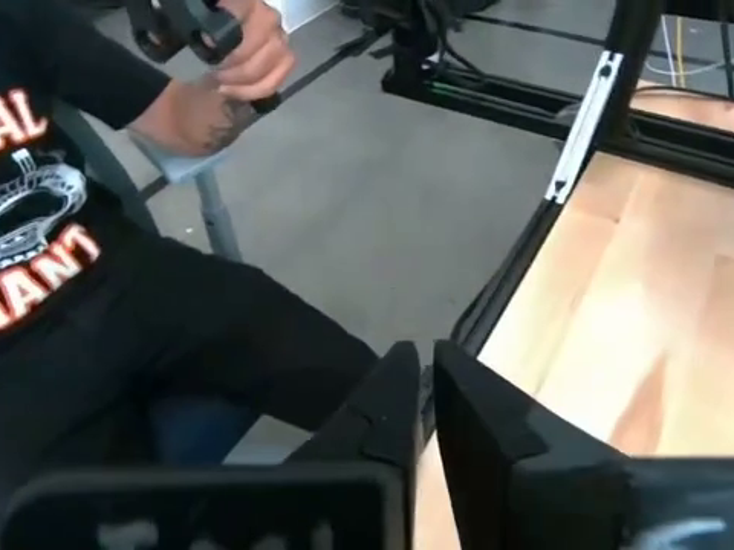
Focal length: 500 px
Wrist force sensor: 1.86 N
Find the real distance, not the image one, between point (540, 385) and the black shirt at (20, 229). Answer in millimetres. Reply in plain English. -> Around 523 millimeters, point to point.
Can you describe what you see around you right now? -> A person in dark clothes is sitting on the left, with one hand raised and holding a black device. On the right is a light tabletop edged with black framing, with a grey floor beyond it. My dark gripper fingers are at the bottom of the view.
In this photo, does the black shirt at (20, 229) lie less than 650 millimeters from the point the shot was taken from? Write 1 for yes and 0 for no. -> 1
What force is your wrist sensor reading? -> My wrist force sensor reads 1.86 N.
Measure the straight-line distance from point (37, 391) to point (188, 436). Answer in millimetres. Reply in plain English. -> About 177 millimeters, straight-line.
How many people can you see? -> I can see one person.
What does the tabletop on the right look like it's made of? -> It looks like it's made of light-coloured wood.
